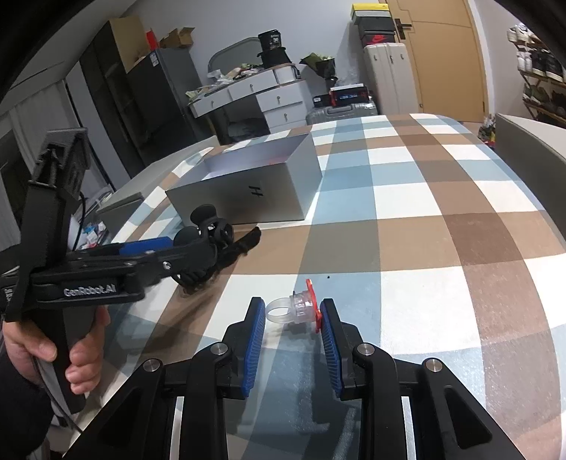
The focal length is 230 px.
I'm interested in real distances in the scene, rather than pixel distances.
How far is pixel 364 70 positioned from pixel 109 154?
3077 millimetres

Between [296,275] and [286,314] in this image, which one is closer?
[286,314]

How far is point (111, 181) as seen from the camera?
254.1 cm

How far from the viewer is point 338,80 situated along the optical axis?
4.743 feet

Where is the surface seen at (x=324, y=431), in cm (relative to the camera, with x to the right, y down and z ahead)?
(2.0, 10.2, 8.2)

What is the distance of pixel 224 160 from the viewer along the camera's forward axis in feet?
1.09

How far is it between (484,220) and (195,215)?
0.29 metres

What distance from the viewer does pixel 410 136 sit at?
34.0 cm

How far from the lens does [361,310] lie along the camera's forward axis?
0.14 m

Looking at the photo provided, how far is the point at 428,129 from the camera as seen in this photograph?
0.35 meters

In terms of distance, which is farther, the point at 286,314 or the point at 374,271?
the point at 374,271

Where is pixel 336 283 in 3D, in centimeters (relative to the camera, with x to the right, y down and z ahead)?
(3.8, 3.8, 15.9)

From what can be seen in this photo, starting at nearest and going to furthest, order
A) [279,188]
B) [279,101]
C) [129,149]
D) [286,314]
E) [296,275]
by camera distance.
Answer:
[286,314] < [296,275] < [279,188] < [279,101] < [129,149]

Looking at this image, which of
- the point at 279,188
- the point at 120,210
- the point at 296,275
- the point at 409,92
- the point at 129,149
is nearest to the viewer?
the point at 296,275

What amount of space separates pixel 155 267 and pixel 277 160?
23.2cm

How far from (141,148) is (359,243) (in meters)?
2.77

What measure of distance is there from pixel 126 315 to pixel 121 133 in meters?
2.83

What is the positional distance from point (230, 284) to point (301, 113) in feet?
5.57

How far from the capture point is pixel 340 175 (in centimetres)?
29.0

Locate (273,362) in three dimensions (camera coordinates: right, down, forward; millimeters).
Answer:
(-6, 81, 125)

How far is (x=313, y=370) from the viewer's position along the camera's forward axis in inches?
4.46

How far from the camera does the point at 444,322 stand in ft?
0.34

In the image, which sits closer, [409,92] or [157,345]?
[157,345]
